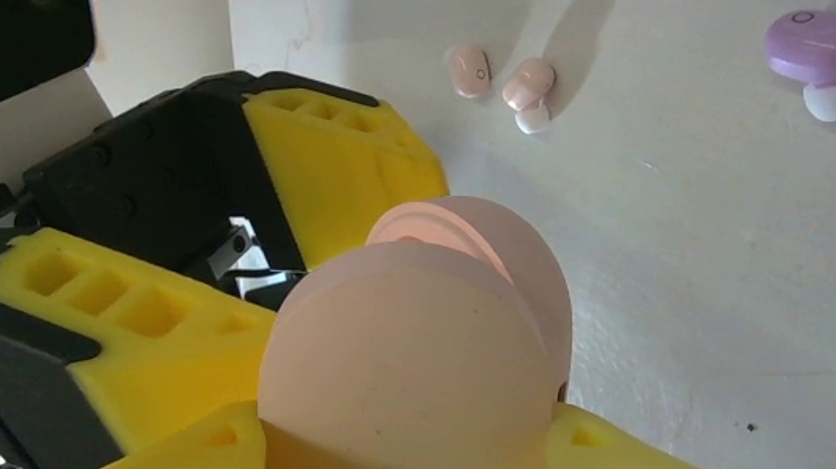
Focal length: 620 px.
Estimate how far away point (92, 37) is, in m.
0.154
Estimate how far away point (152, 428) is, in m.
0.102
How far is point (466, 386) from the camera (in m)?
0.078
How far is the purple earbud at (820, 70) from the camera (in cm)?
13.8
